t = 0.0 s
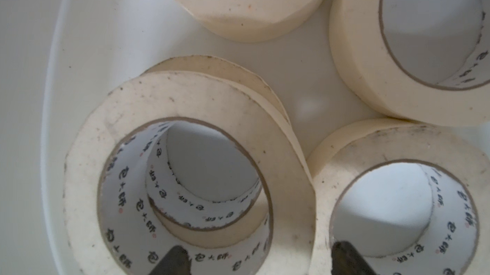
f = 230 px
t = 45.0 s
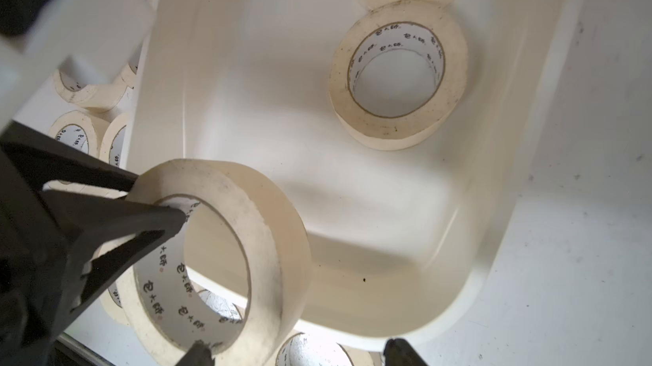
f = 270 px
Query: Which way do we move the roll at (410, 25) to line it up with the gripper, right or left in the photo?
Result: left
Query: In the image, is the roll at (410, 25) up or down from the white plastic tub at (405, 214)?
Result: up
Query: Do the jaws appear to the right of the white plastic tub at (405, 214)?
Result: No
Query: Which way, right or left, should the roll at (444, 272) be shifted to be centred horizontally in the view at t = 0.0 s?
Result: left
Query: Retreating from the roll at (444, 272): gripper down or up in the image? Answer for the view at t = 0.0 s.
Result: up
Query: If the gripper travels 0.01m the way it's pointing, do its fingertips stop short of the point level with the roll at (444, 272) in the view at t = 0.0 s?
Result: Yes
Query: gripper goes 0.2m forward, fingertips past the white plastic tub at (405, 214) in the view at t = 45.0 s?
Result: Yes
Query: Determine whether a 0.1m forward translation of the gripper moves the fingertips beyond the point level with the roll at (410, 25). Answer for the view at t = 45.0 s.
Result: No
